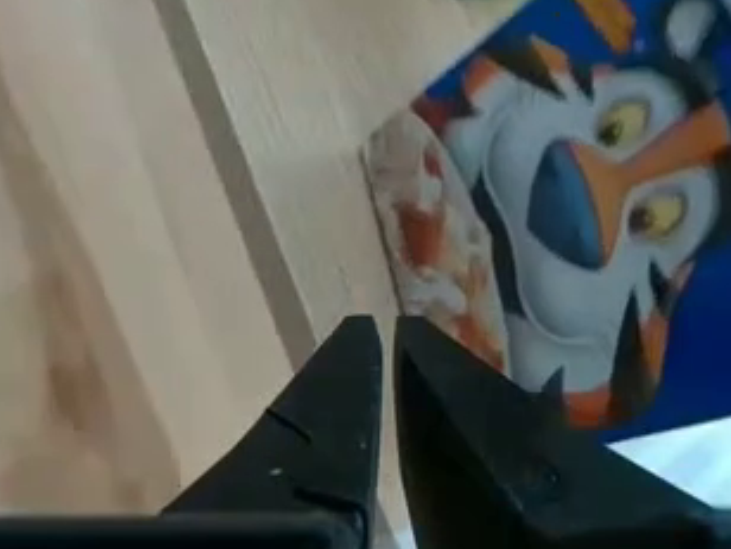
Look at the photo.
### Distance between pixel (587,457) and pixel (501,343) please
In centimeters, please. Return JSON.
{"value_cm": 6.3}

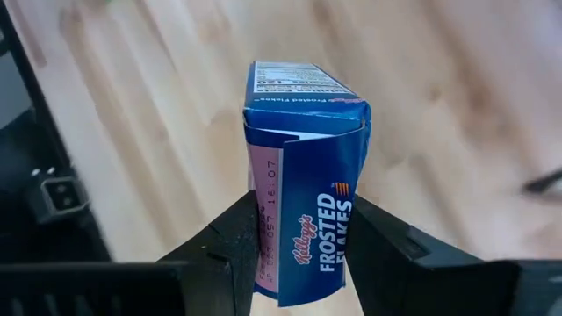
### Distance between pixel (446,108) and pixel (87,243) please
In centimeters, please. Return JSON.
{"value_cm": 47.6}

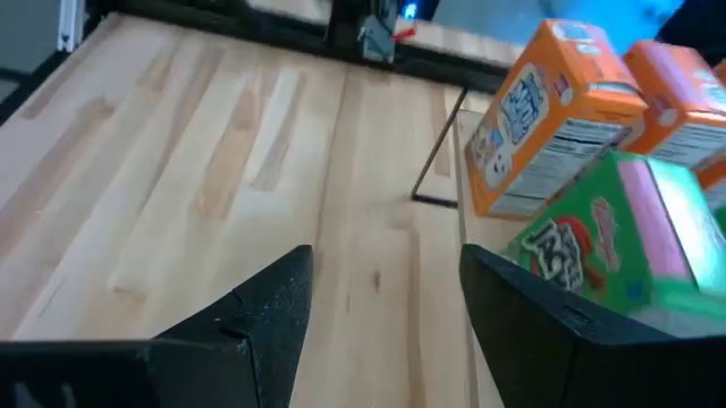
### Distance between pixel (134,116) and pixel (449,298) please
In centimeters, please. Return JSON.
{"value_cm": 44.3}

